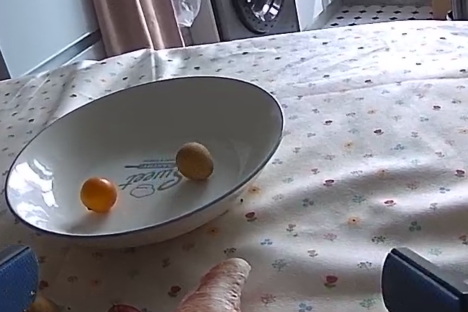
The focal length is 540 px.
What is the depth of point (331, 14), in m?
2.779
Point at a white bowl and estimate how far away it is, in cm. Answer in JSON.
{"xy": [48, 165], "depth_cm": 42.0}
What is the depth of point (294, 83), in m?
0.505
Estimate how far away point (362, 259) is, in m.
0.289
